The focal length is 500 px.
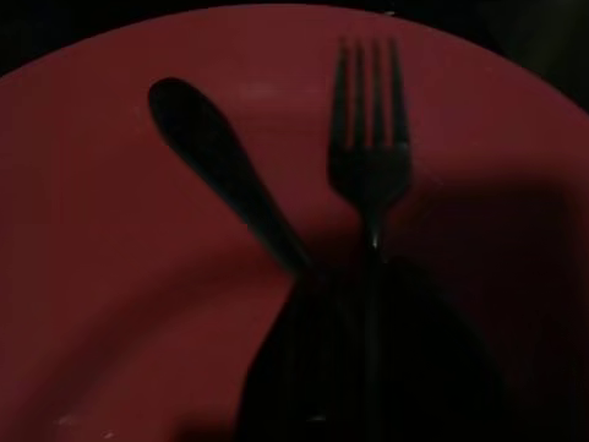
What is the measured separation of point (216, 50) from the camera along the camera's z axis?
0.144m

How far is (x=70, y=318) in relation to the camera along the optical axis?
12.1 cm

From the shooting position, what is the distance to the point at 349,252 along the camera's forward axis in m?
0.118

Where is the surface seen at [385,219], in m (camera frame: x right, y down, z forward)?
(0.023, 0.000, 0.123)

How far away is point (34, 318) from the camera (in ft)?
0.389

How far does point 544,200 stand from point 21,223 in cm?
13.3

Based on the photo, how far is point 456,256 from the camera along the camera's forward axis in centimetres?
13.0

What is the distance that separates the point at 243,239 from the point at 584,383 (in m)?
0.089

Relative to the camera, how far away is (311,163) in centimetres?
13.3

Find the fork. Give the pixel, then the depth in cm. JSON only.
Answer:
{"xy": [369, 145], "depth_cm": 12.6}

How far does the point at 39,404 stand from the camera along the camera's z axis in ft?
0.370

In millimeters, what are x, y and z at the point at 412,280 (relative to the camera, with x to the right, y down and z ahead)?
(21, 11, 89)

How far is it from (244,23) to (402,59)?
0.046m

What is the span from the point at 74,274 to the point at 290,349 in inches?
2.79

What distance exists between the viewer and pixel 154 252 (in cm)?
13.2
